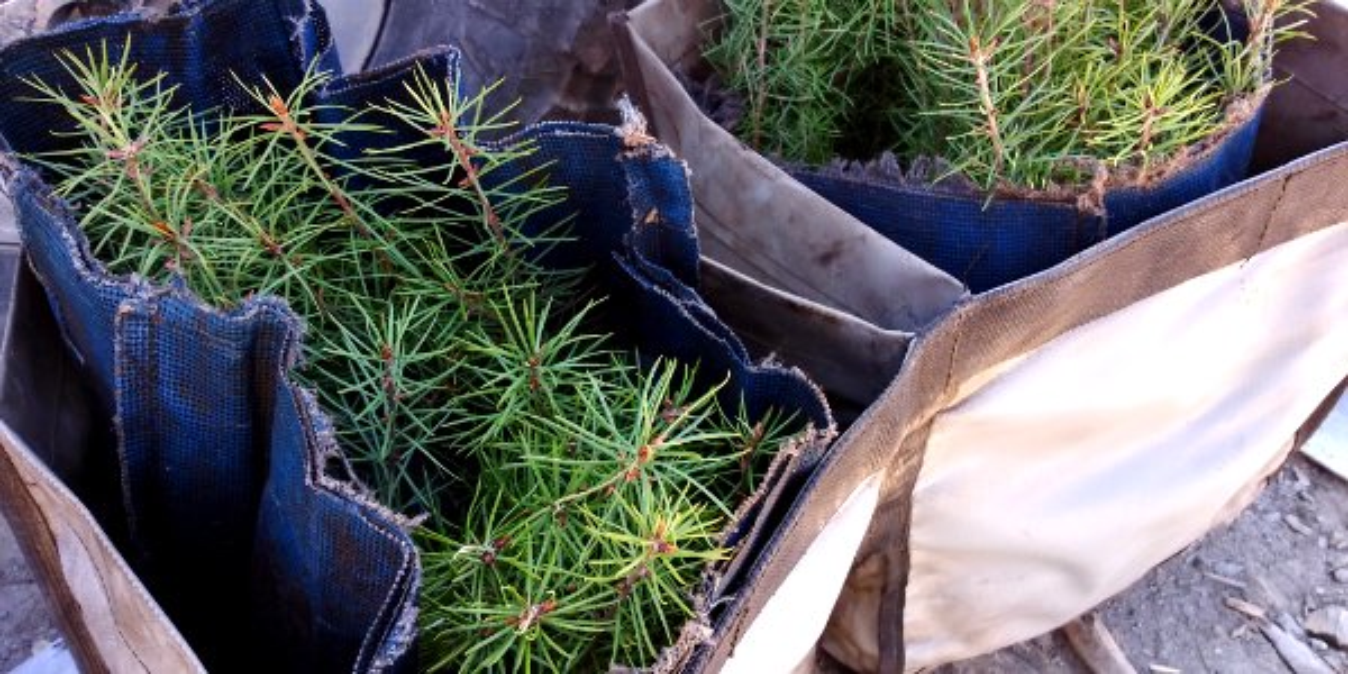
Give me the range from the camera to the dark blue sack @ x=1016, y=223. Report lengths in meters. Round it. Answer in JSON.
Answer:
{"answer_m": 1.03}
